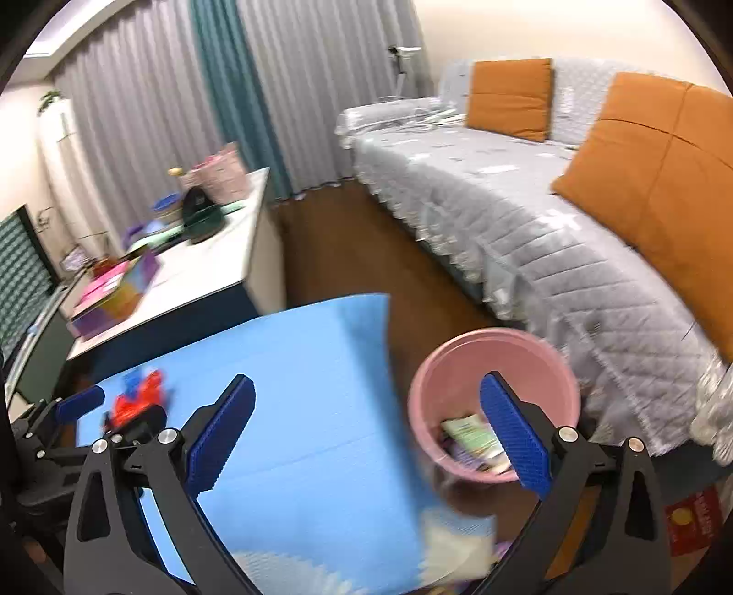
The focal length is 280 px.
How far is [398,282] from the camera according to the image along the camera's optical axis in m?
1.030

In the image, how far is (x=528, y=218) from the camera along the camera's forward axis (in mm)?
447

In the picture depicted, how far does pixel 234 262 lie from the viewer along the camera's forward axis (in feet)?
1.668

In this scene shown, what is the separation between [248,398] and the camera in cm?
10.2

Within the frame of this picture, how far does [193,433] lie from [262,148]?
2.220 metres

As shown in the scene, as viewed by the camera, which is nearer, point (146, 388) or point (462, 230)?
point (146, 388)

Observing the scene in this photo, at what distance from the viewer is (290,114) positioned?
172.3cm

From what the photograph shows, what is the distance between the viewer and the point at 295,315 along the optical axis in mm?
501

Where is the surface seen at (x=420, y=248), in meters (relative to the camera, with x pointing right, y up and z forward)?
(0.228, 0.221, 1.165)

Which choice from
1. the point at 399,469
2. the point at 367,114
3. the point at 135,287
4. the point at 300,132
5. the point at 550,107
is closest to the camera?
the point at 399,469

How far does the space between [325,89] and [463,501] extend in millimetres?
2407

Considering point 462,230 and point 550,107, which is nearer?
point 462,230

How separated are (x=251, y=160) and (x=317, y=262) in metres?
1.249

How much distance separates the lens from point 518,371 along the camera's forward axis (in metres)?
0.438

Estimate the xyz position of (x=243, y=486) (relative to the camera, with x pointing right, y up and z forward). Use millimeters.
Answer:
(-157, -236, 276)

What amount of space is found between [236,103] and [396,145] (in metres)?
1.427

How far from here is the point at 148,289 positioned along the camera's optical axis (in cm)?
53.1

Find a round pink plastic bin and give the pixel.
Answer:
(493,366)
